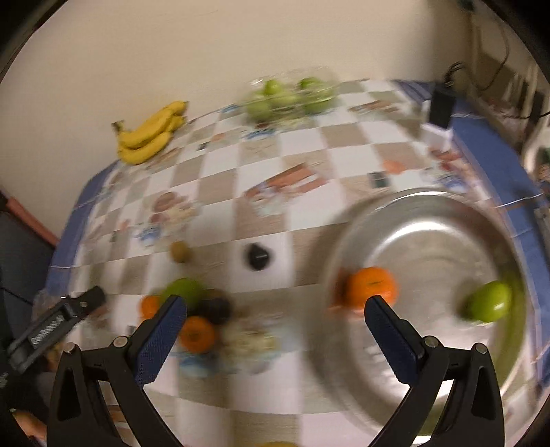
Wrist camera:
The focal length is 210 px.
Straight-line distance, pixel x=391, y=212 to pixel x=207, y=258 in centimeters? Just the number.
20.8

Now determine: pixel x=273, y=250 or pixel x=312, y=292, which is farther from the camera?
pixel x=273, y=250

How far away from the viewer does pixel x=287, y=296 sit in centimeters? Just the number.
19.6

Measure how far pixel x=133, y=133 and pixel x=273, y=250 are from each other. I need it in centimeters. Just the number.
47.4

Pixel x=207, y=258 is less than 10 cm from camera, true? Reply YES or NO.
NO

